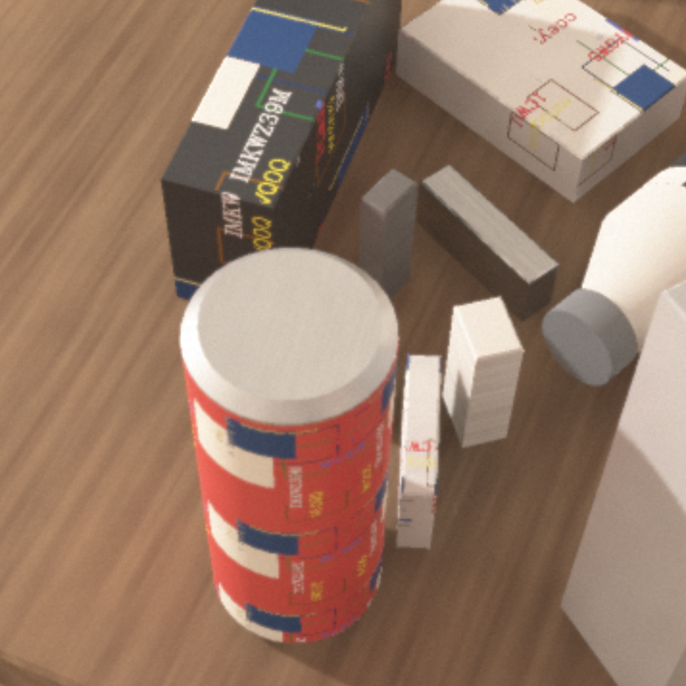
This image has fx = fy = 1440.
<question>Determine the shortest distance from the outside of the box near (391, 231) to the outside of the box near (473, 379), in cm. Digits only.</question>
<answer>4</answer>
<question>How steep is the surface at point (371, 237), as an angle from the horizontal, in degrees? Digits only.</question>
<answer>90</answer>
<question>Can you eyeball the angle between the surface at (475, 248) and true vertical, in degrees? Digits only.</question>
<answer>1</answer>
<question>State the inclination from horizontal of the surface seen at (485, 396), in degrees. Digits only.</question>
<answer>90</answer>
